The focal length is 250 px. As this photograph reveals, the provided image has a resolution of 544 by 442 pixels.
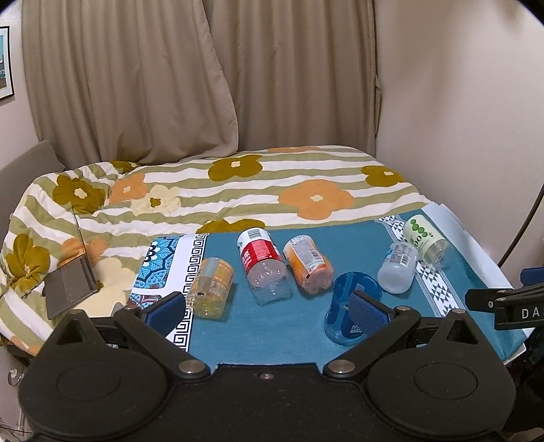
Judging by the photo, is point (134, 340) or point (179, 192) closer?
point (134, 340)

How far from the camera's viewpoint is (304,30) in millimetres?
1050

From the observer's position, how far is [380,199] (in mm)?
903

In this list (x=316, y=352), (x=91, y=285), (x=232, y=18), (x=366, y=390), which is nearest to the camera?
(x=366, y=390)

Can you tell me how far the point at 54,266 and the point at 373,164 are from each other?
1.516 meters

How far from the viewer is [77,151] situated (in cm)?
121.9

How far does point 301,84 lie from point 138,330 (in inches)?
59.50

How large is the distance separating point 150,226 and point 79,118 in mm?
992

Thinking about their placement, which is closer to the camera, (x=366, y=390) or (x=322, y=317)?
(x=366, y=390)

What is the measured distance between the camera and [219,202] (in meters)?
0.980

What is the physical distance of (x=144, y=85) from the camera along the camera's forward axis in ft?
3.602

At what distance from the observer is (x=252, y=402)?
0.161 feet

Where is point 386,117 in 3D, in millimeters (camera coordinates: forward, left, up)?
(1242, -690, 686)

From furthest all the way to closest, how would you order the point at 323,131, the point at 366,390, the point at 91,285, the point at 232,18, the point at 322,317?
the point at 323,131
the point at 232,18
the point at 91,285
the point at 322,317
the point at 366,390

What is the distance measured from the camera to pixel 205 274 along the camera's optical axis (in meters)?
0.362

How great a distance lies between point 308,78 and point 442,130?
0.799 m

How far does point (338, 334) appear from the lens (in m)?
0.307

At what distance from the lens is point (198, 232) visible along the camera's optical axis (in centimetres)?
85.0

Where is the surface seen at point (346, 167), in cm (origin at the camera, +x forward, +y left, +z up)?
(115.2, -38.3, 33.2)

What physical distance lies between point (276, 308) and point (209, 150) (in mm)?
1229

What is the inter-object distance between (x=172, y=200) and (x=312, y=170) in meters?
0.635

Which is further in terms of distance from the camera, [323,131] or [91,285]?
[323,131]

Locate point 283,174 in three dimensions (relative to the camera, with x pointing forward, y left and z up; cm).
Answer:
(109.4, -6.9, 27.0)
